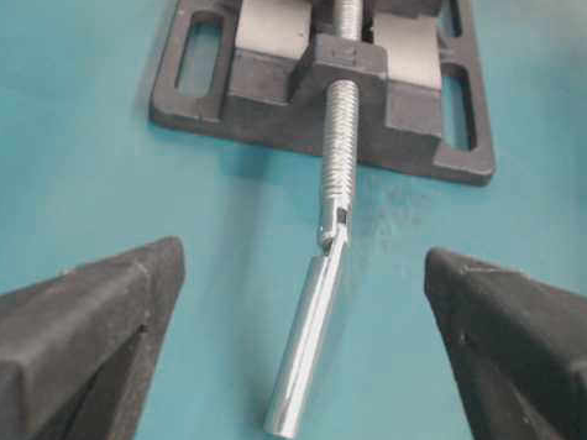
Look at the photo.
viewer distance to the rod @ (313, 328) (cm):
26.7
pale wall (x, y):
Not in the image.
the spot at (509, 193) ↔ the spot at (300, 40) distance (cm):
12.4
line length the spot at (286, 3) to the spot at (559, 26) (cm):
19.7
